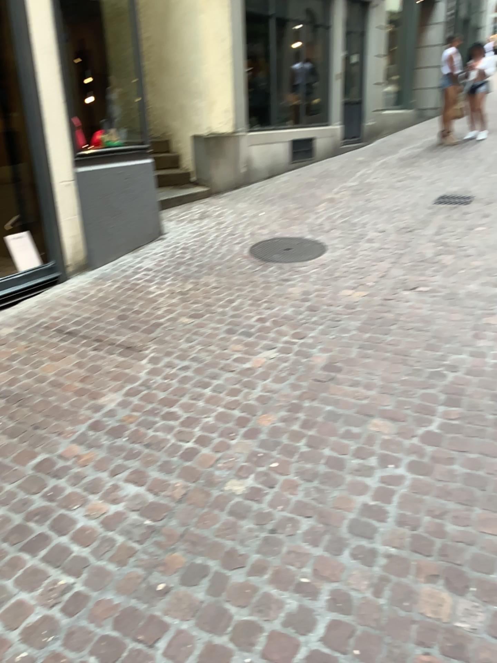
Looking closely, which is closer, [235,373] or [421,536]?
[421,536]

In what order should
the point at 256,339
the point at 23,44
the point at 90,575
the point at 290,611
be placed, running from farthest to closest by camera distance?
the point at 23,44
the point at 256,339
the point at 90,575
the point at 290,611

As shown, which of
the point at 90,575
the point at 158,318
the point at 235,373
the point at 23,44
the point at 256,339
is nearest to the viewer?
the point at 90,575

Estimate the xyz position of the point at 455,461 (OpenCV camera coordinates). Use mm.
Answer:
(861, 566, 2268)

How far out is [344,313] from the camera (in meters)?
3.72

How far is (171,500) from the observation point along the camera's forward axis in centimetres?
221

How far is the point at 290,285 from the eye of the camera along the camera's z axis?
425 centimetres

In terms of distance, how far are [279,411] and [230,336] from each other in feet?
2.96

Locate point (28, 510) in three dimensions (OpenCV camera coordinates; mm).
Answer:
(-884, 750, 2213)

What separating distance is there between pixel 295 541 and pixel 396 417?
0.89 m

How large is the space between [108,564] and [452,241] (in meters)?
4.10

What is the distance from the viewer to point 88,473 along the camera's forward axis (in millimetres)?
2385

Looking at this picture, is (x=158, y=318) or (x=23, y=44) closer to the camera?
(x=158, y=318)

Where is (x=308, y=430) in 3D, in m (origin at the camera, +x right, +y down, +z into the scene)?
(0.28, 0.49, 2.57)

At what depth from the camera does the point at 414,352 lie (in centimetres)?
315

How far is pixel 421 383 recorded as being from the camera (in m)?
2.83

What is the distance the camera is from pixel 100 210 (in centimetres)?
485

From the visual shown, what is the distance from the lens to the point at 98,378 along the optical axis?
10.3 feet

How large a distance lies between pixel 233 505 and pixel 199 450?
40 cm

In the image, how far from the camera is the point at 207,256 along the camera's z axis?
4.96m

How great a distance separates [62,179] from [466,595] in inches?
164

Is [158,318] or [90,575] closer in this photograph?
[90,575]

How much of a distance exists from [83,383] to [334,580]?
72.4 inches
